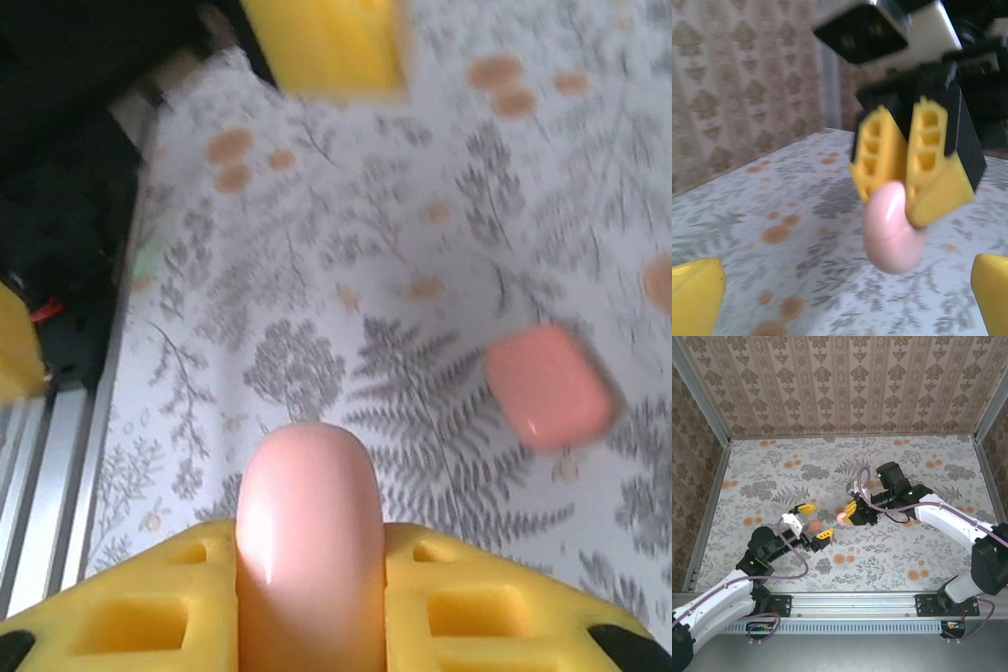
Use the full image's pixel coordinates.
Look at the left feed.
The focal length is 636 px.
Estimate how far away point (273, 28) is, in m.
0.136
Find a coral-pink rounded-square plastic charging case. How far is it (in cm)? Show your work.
Position in the image: (545, 385)
Edge pixels: (519, 331), (580, 444)
Span in the image = √((580 − 519)² + (444 − 331)²) = 128 px
Physical span ≈ 5.8 cm
Depth = focal length × physical span ÷ span in the image = 636 × 5.8 ÷ 128 = 28.8 cm
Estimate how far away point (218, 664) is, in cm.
6.0
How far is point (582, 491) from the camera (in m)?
0.271
